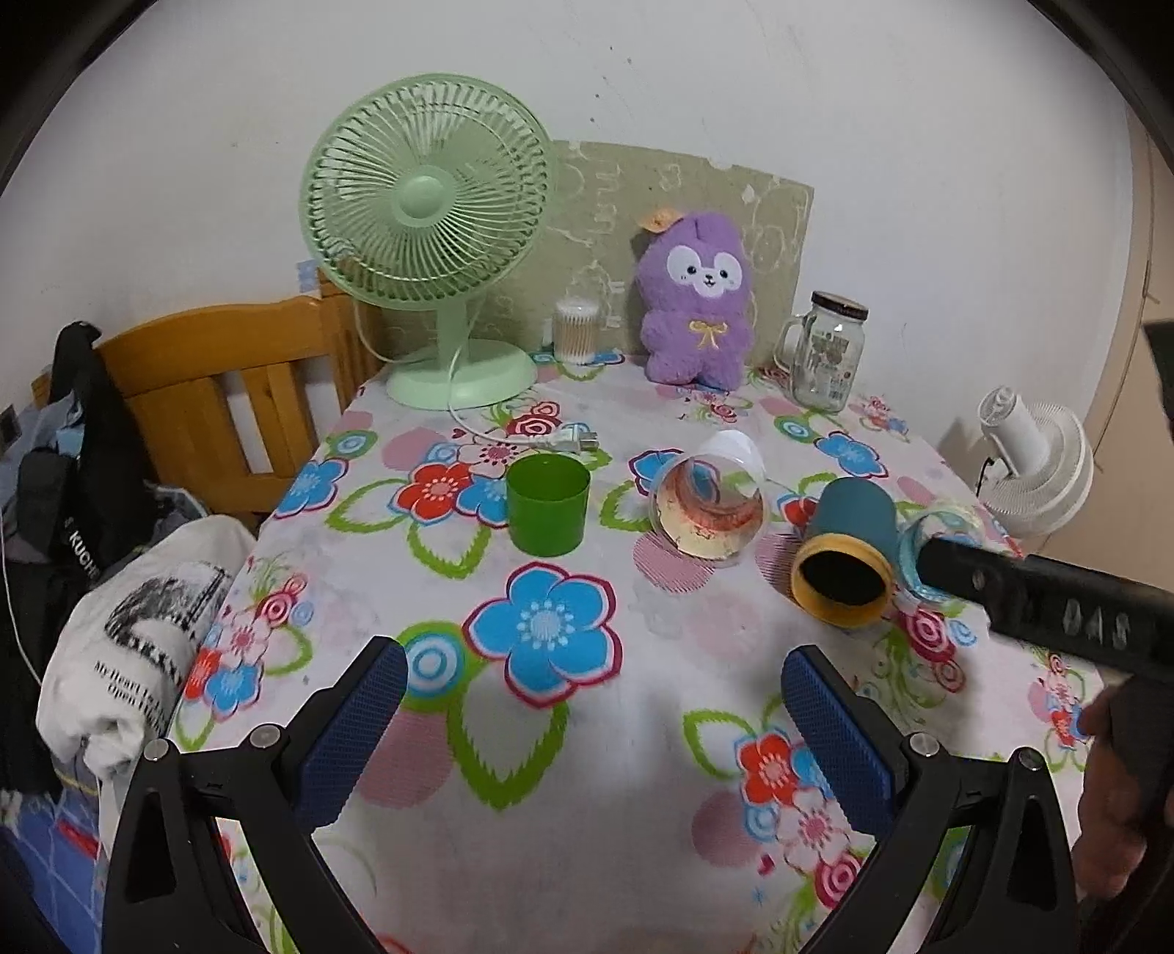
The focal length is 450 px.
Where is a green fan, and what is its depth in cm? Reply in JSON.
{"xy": [425, 187], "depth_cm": 25.9}
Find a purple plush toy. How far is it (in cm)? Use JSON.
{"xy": [690, 276], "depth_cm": 45.3}
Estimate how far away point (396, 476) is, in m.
0.341
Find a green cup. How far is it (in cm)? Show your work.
Location: (544, 485)
Endpoints: (547, 453), (547, 556)
Apparent size = 556 - 453 = 103 px
True size: about 6.8 cm
Depth = focal length * true size / apparent size = 450 * 6.8 / 103 = 29.7 cm
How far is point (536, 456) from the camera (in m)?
0.295
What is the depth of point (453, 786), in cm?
16.8
